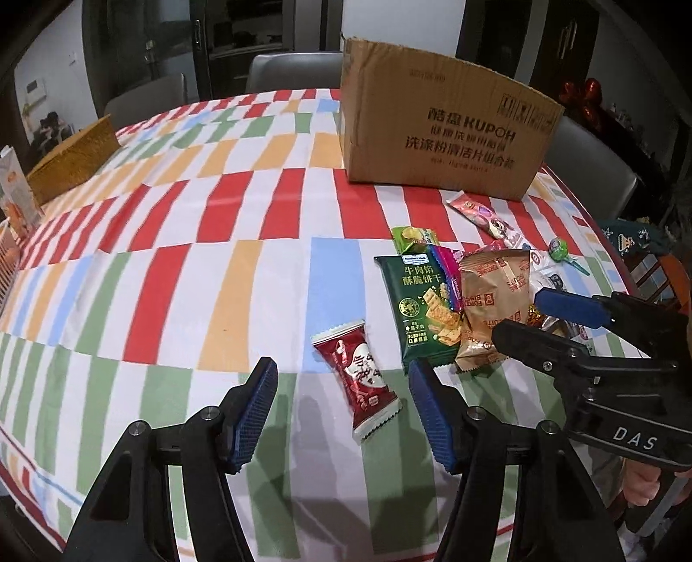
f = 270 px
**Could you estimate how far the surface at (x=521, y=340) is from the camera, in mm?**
105 mm.

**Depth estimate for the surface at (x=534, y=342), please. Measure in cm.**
9.8 cm.

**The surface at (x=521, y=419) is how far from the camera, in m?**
0.138 m.

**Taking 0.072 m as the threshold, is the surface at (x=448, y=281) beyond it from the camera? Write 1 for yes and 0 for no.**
1

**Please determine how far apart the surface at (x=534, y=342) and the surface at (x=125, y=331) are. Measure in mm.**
264 mm.

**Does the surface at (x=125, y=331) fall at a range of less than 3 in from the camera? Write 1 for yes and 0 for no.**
0

